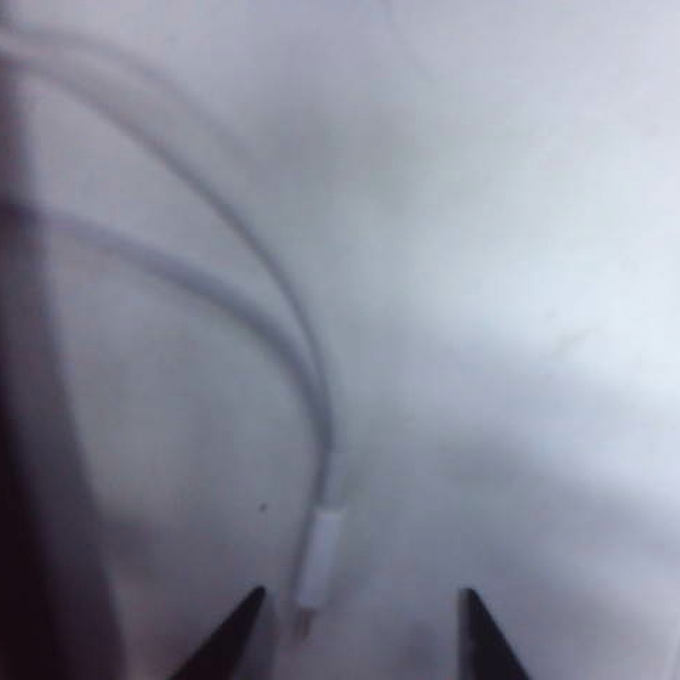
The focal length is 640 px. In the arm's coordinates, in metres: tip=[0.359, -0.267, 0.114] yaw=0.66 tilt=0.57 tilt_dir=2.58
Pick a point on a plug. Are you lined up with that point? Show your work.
Plug: pixel (319, 550)
Where the gripper would land: (411, 543)
Offset right in the image ~ -0.019 m
Offset up in the image ~ -0.003 m
Image right, in the arm's axes = (cos(yaw), sin(yaw)) = (cos(0.66), sin(0.66)) = (0.790, 0.613)
Image up, in the arm's axes = (-sin(yaw), cos(yaw)) = (-0.613, 0.790)
Move = offset right * image right + offset up * image up = -0.019 * (0.790, 0.613) + (-0.003) * (-0.613, 0.790) = (-0.013, -0.014) m
New position = tip + move = (0.359, -0.267) + (-0.013, -0.014) = (0.346, -0.281) m
Length of the move = sqrt((-0.013)**2 + (-0.014)**2) = 0.019 m
Lined up (within 0.02 m)? 0.019 < 0.02, so yes
